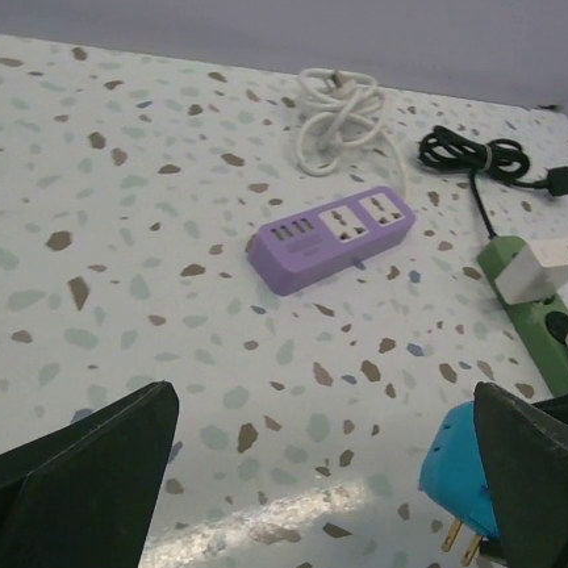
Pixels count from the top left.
Suppose you tipped the photo onto its side so its top edge faced right. Which of the blue plug at pixel (452, 477) or the white plug at pixel (543, 264) would sit nearer the right edge?
Answer:
the white plug
Numbering the items starting from the image's right edge, which gets number 1, the blue plug at pixel (452, 477) or the white plug at pixel (543, 264)?
Answer:
the white plug
Suppose the picture is reflected across a vertical line. Would the blue plug at pixel (452, 477) then sit to the right or left of the white plug at pixel (543, 264)?
Answer:
right
